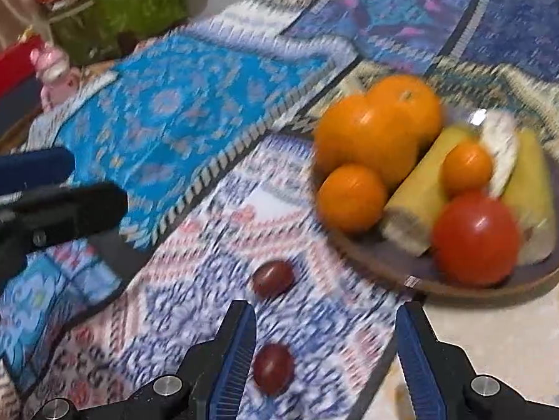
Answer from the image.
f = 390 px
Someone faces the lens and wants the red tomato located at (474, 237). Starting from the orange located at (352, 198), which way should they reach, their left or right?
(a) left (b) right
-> (a)
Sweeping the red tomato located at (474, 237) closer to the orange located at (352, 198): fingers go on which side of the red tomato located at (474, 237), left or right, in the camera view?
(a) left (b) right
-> (b)
